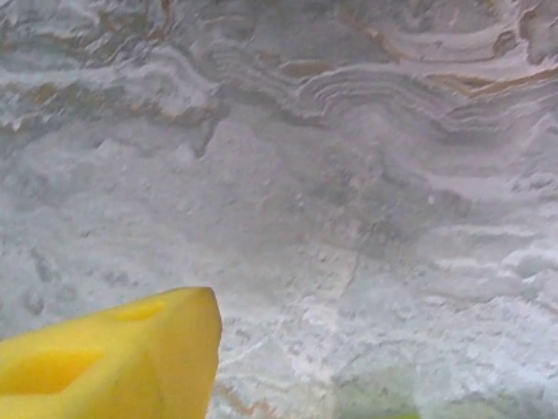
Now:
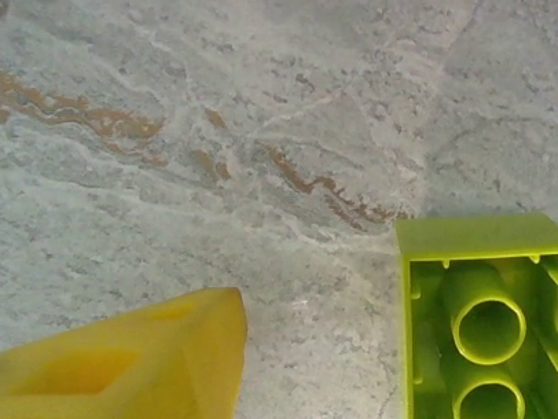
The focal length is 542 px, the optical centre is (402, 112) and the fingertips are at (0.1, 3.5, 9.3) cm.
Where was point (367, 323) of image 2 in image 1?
out of view
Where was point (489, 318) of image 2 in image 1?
out of view
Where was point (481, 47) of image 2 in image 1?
[362, 294]
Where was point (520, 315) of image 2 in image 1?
out of view
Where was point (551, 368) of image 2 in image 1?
out of view
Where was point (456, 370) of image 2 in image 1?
out of view
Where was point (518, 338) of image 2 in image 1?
out of view
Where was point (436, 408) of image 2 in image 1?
out of view
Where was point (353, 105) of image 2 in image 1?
[277, 346]
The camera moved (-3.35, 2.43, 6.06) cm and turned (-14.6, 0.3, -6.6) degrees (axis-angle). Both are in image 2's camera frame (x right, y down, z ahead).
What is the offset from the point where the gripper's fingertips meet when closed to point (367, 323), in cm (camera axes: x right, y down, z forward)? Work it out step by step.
Match in image 1: out of view, so can't triangulate
Depth: about 11.8 cm
Right of the camera = (x - centre x) * depth / focal length = (367 - 402) * 11.8 / 542 = -0.8 cm
Down from the camera = (y - centre y) * depth / focal length = (323 - 112) * 11.8 / 542 = 4.6 cm
Offset = (right, down, depth) - fingertips = (-0.8, 4.6, 11.8) - (0.1, 3.5, 9.3) = (-0.9, 1.1, 2.5) cm
Would the fingertips close on that exact spot? no
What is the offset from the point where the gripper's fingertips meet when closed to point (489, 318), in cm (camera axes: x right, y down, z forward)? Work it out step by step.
Match in image 1: out of view, so can't triangulate
Depth: about 10.4 cm
Right of the camera = (x - centre x) * depth / focal length = (489 - 402) * 10.4 / 542 = 1.7 cm
Down from the camera = (y - centre y) * depth / focal length = (318 - 112) * 10.4 / 542 = 4.0 cm
Offset = (right, down, depth) - fingertips = (1.7, 4.0, 10.4) - (0.1, 3.5, 9.3) = (1.6, 0.5, 1.1) cm
Would the fingertips close on that exact spot? maybe
